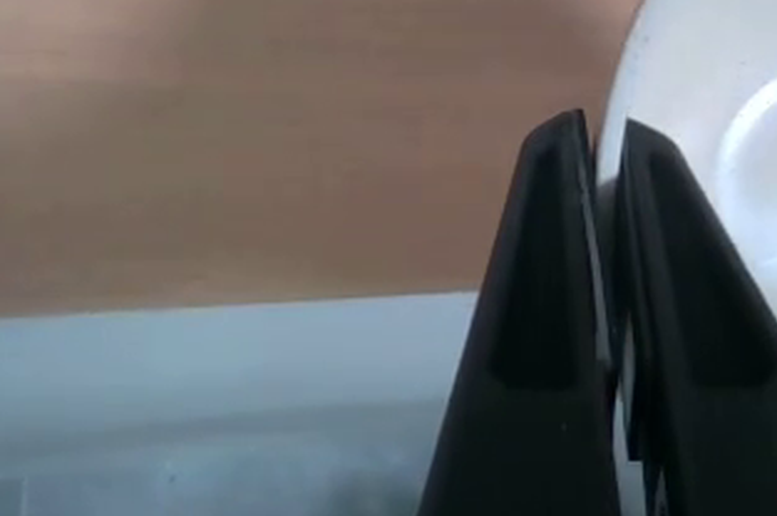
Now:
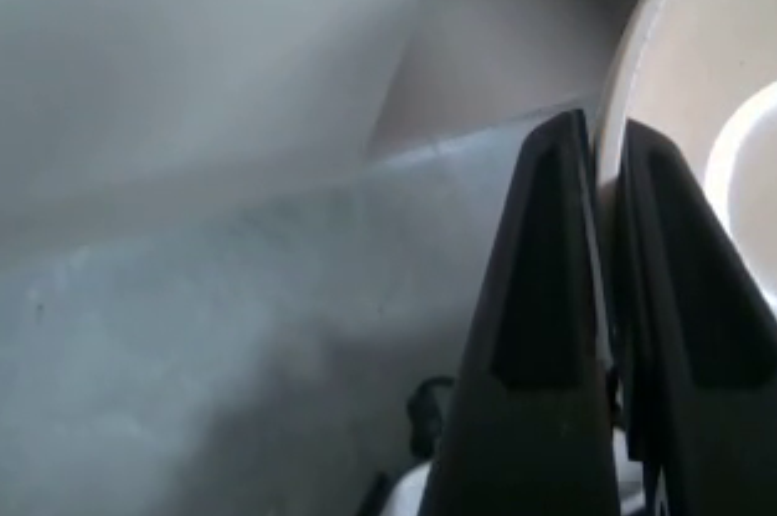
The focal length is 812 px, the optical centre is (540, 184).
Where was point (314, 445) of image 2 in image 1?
out of view
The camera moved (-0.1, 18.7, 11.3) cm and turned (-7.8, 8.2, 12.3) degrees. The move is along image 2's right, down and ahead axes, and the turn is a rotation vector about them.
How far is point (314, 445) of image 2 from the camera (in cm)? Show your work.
In image 1: out of view, so can't triangulate
Depth ≈ 77.7 cm
